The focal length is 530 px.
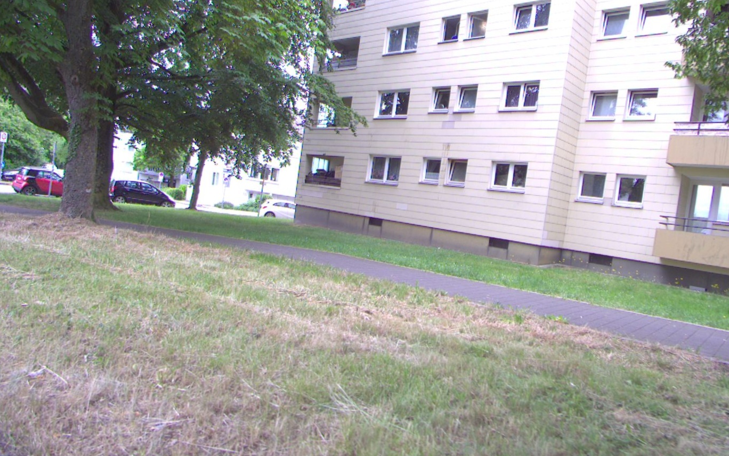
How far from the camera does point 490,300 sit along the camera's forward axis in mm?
7863

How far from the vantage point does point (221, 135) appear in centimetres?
2271

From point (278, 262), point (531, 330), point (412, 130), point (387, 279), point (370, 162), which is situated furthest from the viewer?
point (370, 162)

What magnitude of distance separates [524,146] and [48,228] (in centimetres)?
1326

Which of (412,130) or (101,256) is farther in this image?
(412,130)

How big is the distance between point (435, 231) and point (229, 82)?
867 cm

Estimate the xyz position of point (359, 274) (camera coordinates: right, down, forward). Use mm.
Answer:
(-63, 833, 9793)

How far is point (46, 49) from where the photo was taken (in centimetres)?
1062

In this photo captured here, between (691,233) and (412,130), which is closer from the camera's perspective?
(691,233)

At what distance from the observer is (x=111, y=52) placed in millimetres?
11038

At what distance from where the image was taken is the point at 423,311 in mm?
7015

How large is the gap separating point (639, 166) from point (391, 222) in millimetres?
9538

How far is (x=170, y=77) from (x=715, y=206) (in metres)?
20.4

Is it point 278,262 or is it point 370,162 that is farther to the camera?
point 370,162

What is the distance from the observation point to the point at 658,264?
15.2 metres

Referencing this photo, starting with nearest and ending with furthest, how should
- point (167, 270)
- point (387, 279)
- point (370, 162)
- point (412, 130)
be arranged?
point (167, 270), point (387, 279), point (412, 130), point (370, 162)

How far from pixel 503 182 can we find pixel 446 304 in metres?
11.7

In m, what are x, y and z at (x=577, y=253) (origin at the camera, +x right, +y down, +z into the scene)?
(7.16, 0.83, 17.05)

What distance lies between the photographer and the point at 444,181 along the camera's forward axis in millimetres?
19516

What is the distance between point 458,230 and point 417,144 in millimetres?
3897

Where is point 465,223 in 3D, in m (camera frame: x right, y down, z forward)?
(3.66, -0.17, 18.70)

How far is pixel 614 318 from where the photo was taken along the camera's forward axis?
26.5 feet

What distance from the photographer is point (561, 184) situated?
1683cm
